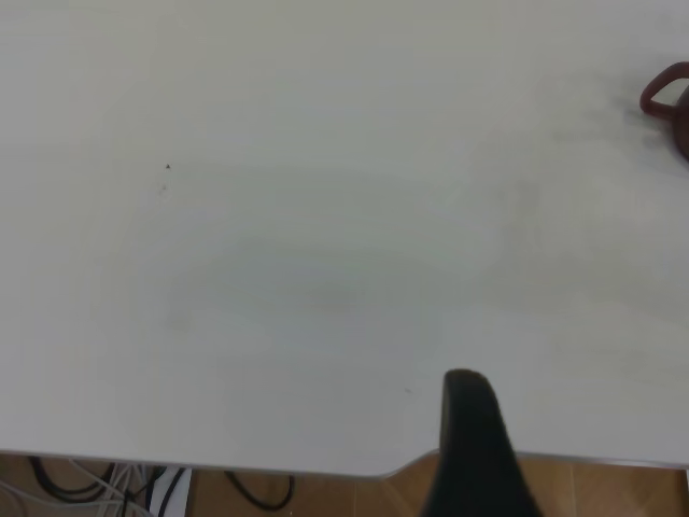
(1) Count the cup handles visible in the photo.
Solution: There is one cup handle visible.
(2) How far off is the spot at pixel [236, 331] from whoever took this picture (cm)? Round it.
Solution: 47 cm.
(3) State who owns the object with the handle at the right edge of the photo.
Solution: Can't tell from the photo.
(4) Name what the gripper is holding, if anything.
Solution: Nothing.
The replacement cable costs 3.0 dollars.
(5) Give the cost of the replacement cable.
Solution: 3.0 dollars
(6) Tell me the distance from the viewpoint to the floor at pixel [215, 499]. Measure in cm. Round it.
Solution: 120 cm.
